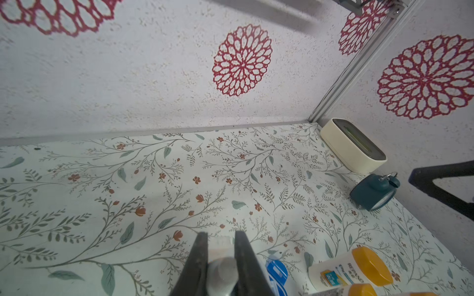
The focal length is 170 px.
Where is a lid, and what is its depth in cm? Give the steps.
Pixel: (371, 264)
Edge pixels: (363, 273), (381, 259)
Apparent size = √((381 − 363)² + (273 − 259)²) = 23 px
Real size ≈ 3.2 cm
Depth = focal length × real size / apparent size = 170 × 3.2 / 23 = 23.7 cm
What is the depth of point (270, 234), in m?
0.320
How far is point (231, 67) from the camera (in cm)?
40.5
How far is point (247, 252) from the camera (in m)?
0.071
